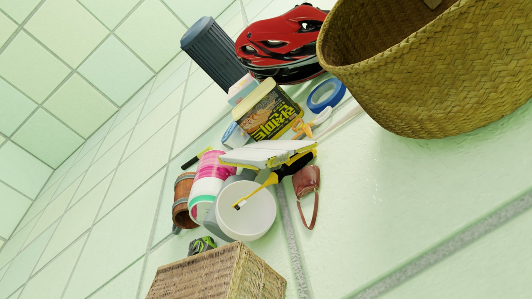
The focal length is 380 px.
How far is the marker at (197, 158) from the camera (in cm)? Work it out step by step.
Edges: (181, 169), (212, 146)
Real size across the line of sight ≈ 10.8 cm
Size in the image = √((212 − 181)² + (169 − 146)²) = 39 px
Depth = focal length × real size / size in the image = 380 × 10.8 / 39 = 105.2 cm
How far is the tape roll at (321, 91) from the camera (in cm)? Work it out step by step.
Edges: (310, 109), (341, 82)
Real size across the line of sight ≈ 9.0 cm
Size in the image = √((341 − 310)² + (109 − 82)²) = 41 px
Depth = focal length × real size / size in the image = 380 × 9.0 / 41 = 83.4 cm
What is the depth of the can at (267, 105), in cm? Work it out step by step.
Edges: (246, 132), (287, 94)
Real size across the line of sight ≈ 12.7 cm
Size in the image = √((287 − 246)² + (132 − 94)²) = 56 px
Depth = focal length × real size / size in the image = 380 × 12.7 / 56 = 86.2 cm
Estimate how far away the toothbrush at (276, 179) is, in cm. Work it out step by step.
Edges: (232, 206), (316, 149)
Real size across the line of sight ≈ 17.9 cm
Size in the image = √((316 − 232)² + (206 − 149)²) = 102 px
Depth = focal length × real size / size in the image = 380 × 17.9 / 102 = 66.7 cm
